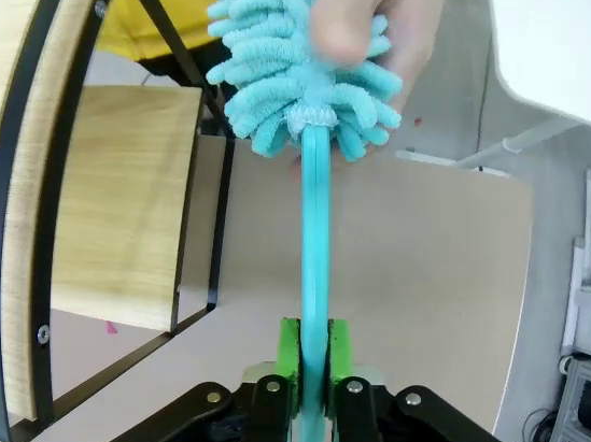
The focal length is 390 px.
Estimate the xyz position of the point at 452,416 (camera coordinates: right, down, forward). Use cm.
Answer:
(4.2, 5.2, 9.1)

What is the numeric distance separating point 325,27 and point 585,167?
5.273 ft

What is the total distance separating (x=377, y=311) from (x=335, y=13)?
1.204 ft

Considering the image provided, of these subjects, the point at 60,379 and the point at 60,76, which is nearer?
the point at 60,76

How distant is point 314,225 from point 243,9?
84 millimetres

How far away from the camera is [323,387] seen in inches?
4.95

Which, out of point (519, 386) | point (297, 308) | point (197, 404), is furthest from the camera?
point (519, 386)

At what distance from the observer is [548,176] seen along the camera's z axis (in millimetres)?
1263

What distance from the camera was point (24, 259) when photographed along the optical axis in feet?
0.425

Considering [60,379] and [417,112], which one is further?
[417,112]

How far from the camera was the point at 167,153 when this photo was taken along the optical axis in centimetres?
30.6

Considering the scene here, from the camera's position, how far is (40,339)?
0.438 ft

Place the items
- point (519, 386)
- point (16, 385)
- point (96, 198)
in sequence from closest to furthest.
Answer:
point (16, 385)
point (96, 198)
point (519, 386)

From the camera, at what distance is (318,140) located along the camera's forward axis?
0.420ft

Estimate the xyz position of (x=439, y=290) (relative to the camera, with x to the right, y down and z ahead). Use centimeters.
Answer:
(16.5, 7.9, 42.5)

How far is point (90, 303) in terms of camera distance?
0.306 meters

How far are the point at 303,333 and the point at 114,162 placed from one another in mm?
257

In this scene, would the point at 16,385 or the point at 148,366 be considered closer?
the point at 16,385

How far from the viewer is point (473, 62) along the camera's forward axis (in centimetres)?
128.6

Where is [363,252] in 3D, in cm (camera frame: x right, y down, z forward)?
(7.6, 3.5, 43.8)

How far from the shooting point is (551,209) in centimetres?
125.5

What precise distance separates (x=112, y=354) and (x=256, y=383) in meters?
0.451

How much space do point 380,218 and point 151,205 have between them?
252 mm
